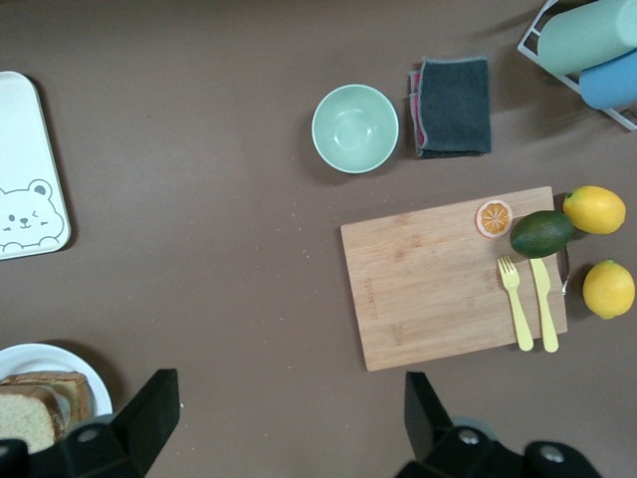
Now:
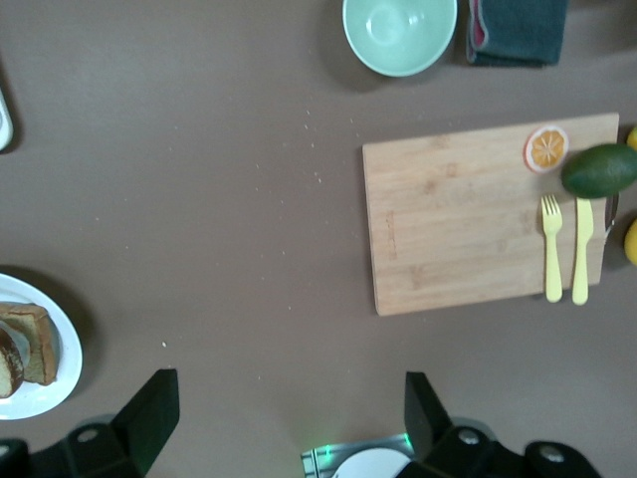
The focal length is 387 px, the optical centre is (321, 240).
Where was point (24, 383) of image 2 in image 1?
hidden
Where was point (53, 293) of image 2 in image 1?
[92, 361]
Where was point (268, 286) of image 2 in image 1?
[270, 348]
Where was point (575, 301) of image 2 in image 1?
[548, 349]
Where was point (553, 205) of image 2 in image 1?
[509, 264]
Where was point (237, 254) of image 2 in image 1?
[243, 321]
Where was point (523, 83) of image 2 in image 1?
[466, 168]
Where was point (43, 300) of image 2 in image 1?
[84, 367]
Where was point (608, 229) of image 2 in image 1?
[565, 282]
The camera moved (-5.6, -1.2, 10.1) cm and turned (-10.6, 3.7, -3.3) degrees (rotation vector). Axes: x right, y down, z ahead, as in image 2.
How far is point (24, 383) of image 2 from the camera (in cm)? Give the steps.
Match in image 1: hidden, so can't triangulate
Depth by eye: about 53.4 cm
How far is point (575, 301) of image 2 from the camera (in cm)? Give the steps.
Match in image 1: (548, 349)
Lens distortion: small
With the camera's turn undone = (548, 349) rotated by (10.6, -3.7, 3.3) degrees = (504, 284)
Disparity in x = 504 - 575 = -71 px
Pixels from centre = 504 - 321 = 183 px
Depth = (focal length * move right - pixels from centre * move ahead) / disparity = (387 * (-5.6) - 183 * 10.1) / (-71) = (-2167.2 - 1848.3) / (-71) = -4015.5 / (-71) = 56.6 cm
